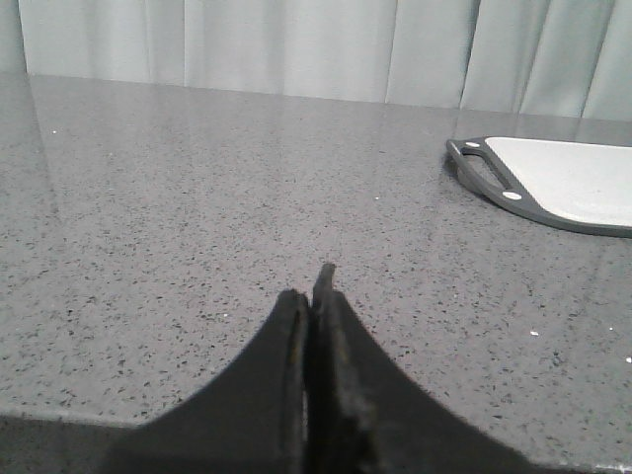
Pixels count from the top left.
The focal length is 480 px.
Q: Out of pixel (213, 60) and the cutting board near (553, 182), which is closer in?
A: The cutting board near (553, 182).
Q: Out of pixel (563, 257) and pixel (592, 193), which is closer in?
A: Pixel (563, 257).
Q: Out of pixel (596, 229) and pixel (170, 383), which is closer in?
A: Pixel (170, 383).
Q: Out of pixel (253, 410) and pixel (33, 31), which is closer in?
A: Pixel (253, 410).
Q: How far is the cutting board near (553, 182) located from pixel (33, 31)? Roughly is fine.
A: 0.76 meters.
